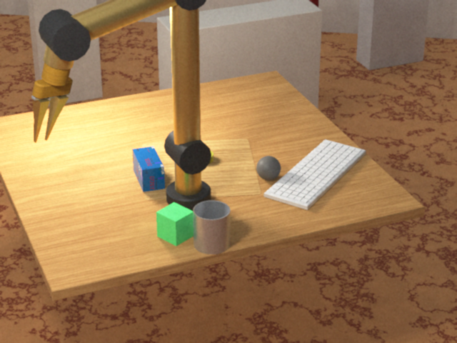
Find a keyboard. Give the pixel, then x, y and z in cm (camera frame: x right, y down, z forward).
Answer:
(315, 174), at (23.6, 0.9, 288.2)

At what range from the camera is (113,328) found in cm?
332.3

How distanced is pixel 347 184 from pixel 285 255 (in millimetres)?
855

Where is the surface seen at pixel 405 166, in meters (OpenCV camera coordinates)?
(0.708, -0.019, 4.227)

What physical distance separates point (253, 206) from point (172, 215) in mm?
269

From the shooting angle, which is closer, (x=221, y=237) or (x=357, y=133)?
(x=221, y=237)

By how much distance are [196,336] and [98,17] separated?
1264mm

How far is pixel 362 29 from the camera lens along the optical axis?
16.506 ft

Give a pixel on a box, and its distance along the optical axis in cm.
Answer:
[148,168], 280.5 cm

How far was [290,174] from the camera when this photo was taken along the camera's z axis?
2.889 meters

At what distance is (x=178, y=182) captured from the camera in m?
2.745

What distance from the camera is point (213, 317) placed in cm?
337.0

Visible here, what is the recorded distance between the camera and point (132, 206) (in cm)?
277.3

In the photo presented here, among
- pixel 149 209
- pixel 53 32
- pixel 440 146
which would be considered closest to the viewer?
pixel 53 32

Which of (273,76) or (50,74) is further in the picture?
(273,76)

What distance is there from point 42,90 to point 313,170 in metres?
0.842

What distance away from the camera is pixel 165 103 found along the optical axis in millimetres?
3308

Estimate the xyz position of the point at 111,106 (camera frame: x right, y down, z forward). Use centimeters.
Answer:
(-36.3, -20.1, 329.1)

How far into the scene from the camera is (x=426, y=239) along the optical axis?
12.360ft
